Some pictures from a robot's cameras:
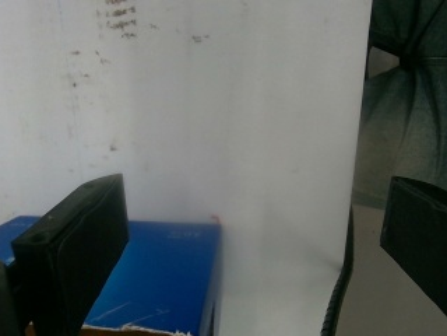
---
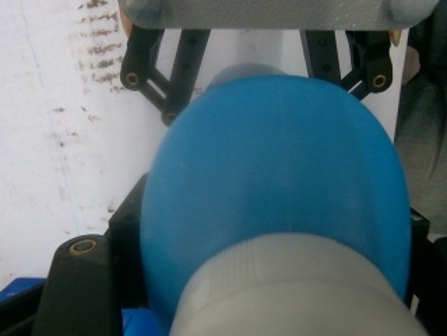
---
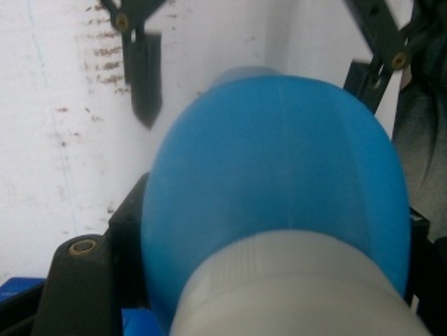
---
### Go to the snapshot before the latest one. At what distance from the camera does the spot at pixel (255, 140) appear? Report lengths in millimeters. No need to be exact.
About 69 millimeters.

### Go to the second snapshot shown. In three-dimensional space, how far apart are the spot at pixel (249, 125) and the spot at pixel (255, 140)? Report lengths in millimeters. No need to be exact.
That's roughly 4 millimeters.

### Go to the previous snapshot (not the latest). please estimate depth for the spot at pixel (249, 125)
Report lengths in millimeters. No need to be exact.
70 millimeters.

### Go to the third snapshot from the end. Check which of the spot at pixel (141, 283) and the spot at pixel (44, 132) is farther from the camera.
My answer is the spot at pixel (44, 132).

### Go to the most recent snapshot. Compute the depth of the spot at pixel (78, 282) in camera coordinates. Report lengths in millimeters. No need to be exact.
60 millimeters.

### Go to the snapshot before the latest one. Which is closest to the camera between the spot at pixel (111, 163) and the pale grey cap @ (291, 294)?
The pale grey cap @ (291, 294) is in front.

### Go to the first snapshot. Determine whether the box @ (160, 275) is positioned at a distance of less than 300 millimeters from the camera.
Yep

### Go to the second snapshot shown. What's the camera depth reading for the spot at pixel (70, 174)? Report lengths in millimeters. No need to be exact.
That's 287 millimeters.

